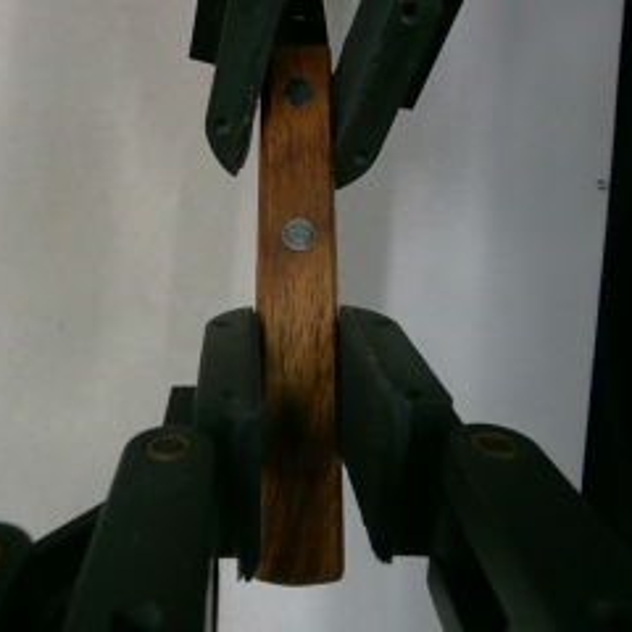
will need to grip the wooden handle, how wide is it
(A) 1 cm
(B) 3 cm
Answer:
(A) 1 cm
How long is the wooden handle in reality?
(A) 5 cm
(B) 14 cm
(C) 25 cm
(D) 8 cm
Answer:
(D) 8 cm
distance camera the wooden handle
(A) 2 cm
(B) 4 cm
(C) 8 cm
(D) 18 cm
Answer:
(C) 8 cm
